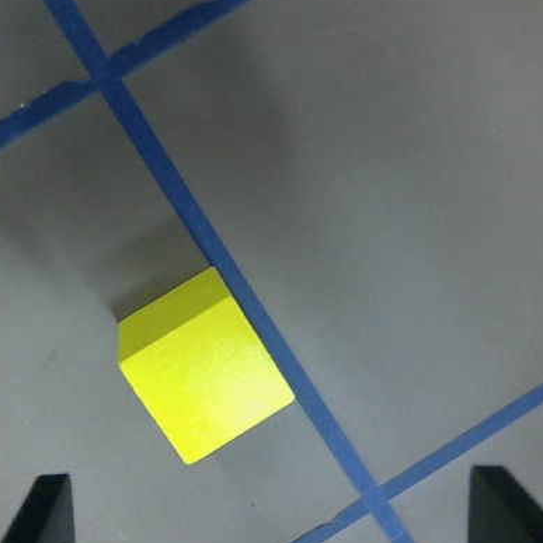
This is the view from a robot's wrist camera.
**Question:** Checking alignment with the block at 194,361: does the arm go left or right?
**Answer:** left

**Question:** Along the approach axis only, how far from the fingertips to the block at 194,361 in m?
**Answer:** ~0.080 m

